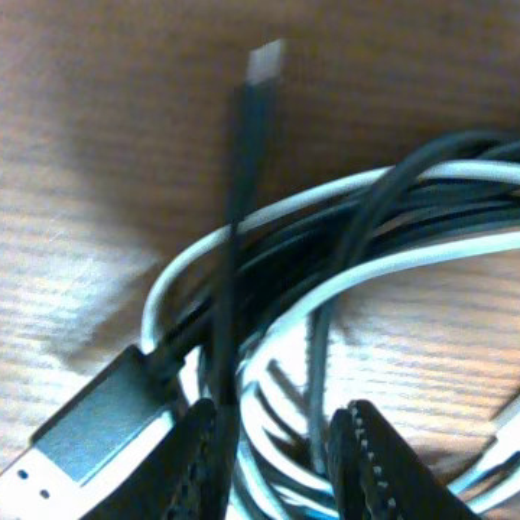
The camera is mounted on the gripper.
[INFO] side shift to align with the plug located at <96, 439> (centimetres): 3.8 left
